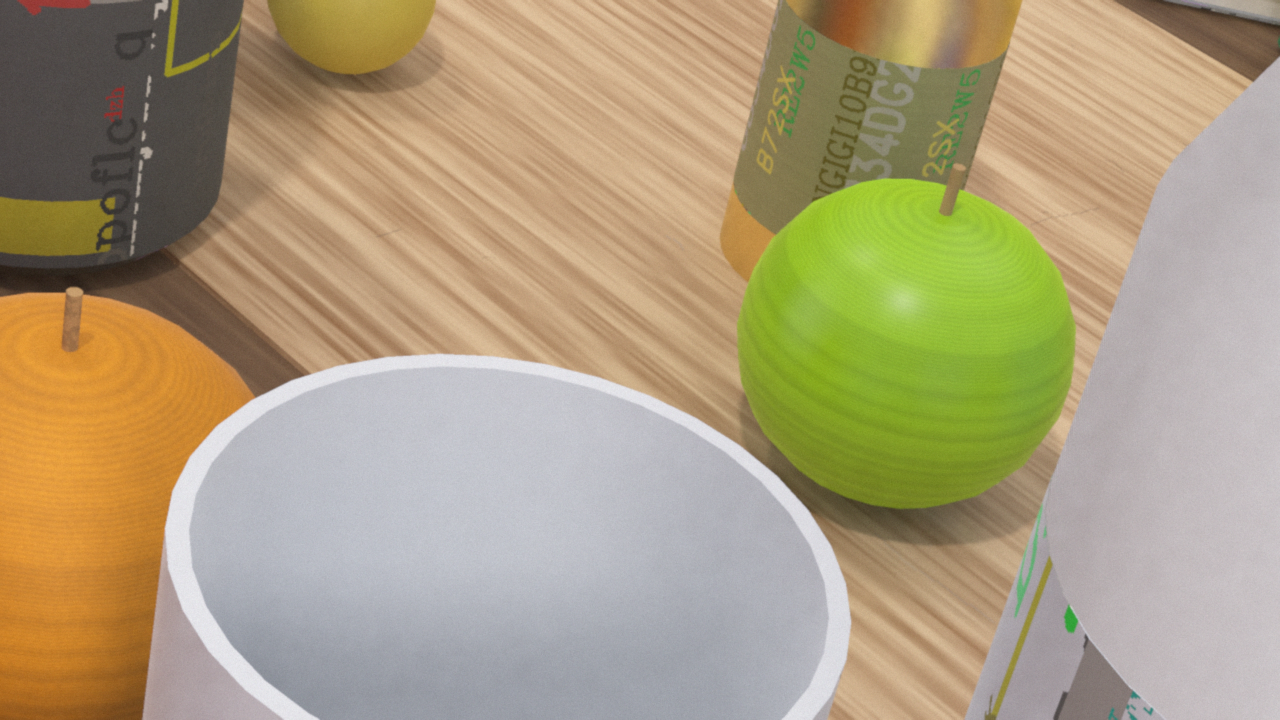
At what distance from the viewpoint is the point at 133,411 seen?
15.24 inches

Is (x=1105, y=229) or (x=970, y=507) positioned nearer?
(x=970, y=507)

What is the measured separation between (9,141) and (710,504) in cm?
19.0

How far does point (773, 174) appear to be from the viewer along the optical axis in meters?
0.560

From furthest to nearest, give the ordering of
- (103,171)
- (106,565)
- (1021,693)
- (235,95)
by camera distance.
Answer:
(235,95), (103,171), (106,565), (1021,693)

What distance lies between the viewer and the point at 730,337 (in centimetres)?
55.6

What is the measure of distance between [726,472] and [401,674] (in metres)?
0.070

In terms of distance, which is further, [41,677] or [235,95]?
[235,95]

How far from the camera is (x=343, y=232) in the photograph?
56.0 cm

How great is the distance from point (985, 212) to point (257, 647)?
7.11 inches

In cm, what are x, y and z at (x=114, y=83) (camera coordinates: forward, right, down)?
(49.8, -10.1, -5.3)

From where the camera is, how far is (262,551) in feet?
1.230

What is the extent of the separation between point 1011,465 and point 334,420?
17.1 centimetres

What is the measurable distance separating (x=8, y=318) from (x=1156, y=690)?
8.49 inches

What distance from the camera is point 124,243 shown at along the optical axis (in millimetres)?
522

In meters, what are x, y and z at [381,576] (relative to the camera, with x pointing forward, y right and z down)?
(0.395, -0.039, 0.033)

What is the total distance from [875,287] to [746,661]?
0.121 metres

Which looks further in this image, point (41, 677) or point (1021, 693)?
point (41, 677)

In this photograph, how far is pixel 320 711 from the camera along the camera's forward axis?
1.334ft

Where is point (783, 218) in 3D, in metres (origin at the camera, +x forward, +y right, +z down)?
(0.562, 0.031, -0.031)

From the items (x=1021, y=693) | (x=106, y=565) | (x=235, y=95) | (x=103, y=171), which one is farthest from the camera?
(x=235, y=95)

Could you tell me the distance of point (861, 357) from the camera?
0.479m

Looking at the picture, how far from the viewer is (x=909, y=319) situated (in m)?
0.478
